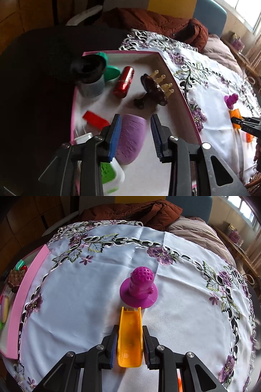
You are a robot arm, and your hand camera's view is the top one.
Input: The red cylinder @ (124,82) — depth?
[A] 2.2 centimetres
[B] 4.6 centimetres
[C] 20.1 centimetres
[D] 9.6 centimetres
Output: [C]
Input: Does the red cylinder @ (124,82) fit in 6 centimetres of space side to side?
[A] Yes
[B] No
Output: [A]
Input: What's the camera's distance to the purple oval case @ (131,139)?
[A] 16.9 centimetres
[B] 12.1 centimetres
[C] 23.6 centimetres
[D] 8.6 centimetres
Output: [B]
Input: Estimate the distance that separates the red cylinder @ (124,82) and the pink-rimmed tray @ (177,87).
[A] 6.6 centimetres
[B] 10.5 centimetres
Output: [B]
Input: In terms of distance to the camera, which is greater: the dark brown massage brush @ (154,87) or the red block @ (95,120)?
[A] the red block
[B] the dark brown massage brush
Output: [B]
